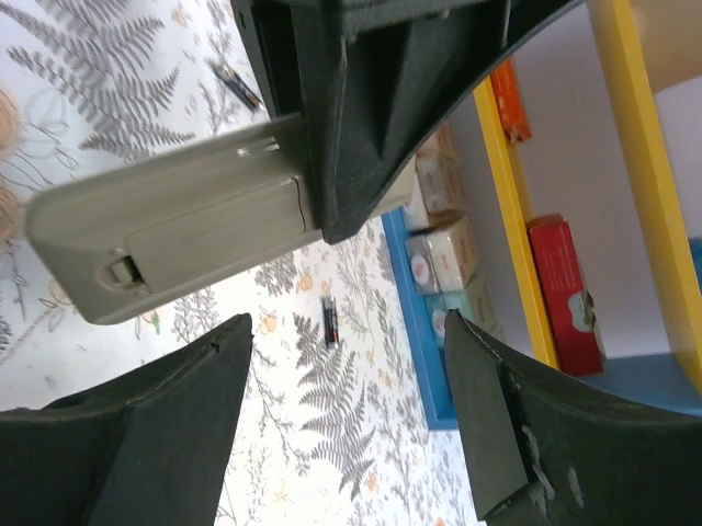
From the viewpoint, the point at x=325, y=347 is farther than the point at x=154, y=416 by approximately 272 mm.
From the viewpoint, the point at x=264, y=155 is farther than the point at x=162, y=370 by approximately 42 mm.
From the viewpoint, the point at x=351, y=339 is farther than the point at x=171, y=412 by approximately 304 mm.
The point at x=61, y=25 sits 210 mm from the camera.
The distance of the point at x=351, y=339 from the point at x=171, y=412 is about 308 mm.
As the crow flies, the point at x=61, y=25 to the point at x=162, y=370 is 211 mm.
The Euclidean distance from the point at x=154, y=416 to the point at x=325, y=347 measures 275 mm.
